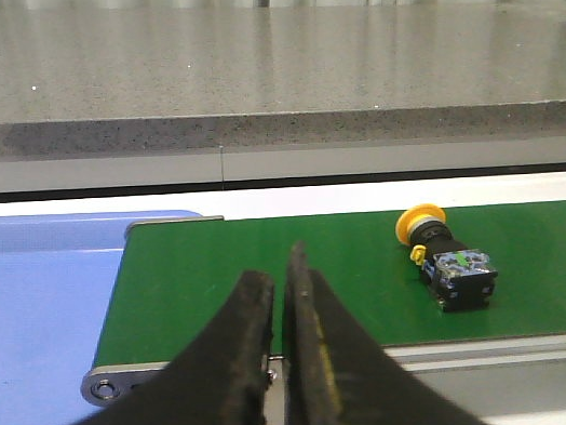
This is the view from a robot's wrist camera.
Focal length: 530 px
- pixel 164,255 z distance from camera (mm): 399
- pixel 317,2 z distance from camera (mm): 1107
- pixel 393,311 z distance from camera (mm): 346
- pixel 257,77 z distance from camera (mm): 696
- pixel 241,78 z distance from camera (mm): 695
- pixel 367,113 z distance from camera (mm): 590
